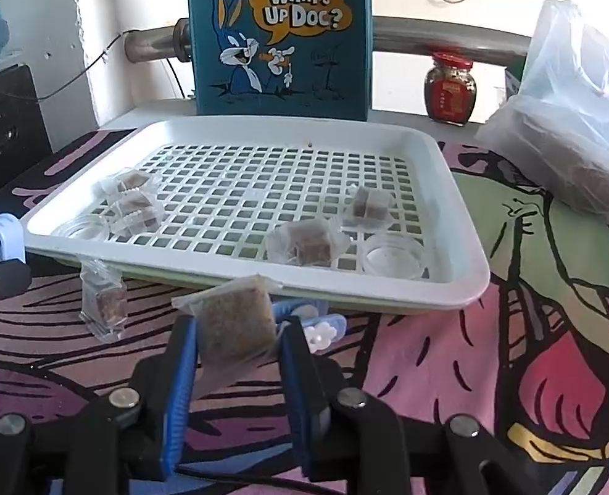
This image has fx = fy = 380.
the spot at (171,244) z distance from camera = 25 centimetres.
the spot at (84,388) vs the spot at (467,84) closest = The spot at (84,388).
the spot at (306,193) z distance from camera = 31 centimetres.
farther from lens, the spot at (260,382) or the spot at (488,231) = The spot at (488,231).
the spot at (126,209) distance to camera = 25 centimetres.
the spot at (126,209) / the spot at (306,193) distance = 14 centimetres.
